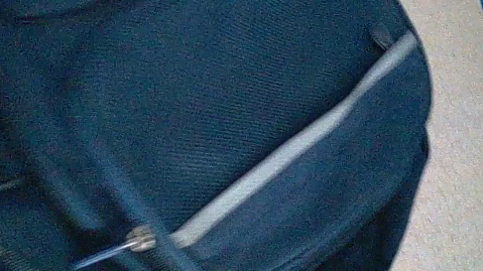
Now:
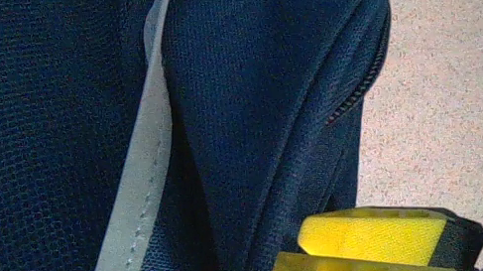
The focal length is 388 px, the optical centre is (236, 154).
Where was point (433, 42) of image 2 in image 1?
[451, 89]
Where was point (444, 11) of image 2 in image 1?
[458, 67]
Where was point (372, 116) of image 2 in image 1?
hidden
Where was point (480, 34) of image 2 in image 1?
out of view
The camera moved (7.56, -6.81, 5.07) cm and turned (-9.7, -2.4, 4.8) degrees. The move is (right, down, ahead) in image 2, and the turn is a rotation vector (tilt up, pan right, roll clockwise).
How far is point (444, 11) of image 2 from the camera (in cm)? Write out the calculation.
Same point in image 1: (458, 67)
Lens distortion: small
Without the rotation = (458, 67) rotated by (9.7, 2.4, -4.8) degrees = (483, -30)
Shift in y = -30 - 11 = -41 px
Pixels from centre = -30 - 154 = -184 px
Depth = (focal length · move down - pixels from centre · move ahead) / shift = (388 · (-6.81) - (-184) · 5.07) / (-41) = (-2642.28 - (-932.88)) / (-41) = -1709.4 / (-41) = 41.7 cm
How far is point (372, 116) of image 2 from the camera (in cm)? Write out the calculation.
Same point in image 1: hidden, so can't triangulate
Depth by eye ≈ 36.0 cm
